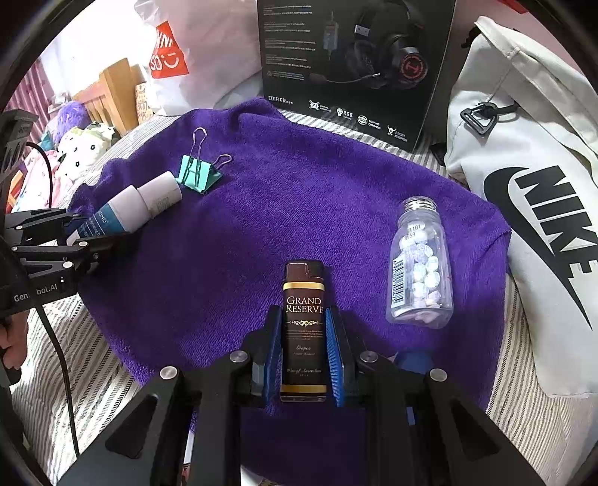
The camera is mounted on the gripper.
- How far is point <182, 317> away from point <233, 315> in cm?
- 3.5 cm
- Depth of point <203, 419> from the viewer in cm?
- 4.5 cm
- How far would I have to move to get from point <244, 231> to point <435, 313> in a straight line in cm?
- 13.0 cm
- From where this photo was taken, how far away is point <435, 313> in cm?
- 10.1 cm
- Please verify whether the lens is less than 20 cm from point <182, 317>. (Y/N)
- Y
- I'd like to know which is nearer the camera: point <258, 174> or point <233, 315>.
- Point <233, 315>
